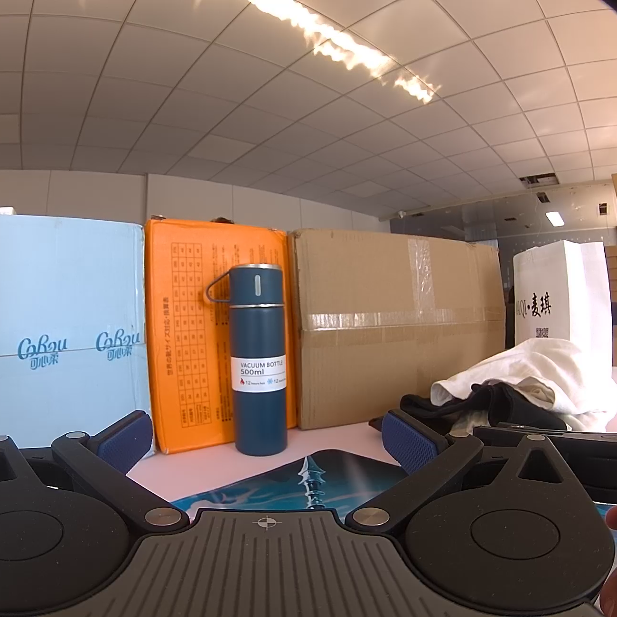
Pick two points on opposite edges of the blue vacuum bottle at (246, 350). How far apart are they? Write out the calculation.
Real size ≈ 22.7 cm
Opposite edges: (243, 264), (251, 455)
Size in pixels = √((251 - 243)² + (455 - 264)²) = 191 px
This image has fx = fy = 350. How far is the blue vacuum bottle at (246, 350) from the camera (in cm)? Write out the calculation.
Depth = focal length × real size / size in pixels = 350 × 22.7 / 191 = 41.6 cm
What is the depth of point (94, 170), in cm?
356.3
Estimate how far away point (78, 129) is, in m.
2.617
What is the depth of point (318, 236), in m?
0.490
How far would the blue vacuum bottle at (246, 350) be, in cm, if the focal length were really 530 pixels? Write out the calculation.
Depth = focal length × real size / size in pixels = 530 × 22.7 / 191 = 63.0 cm
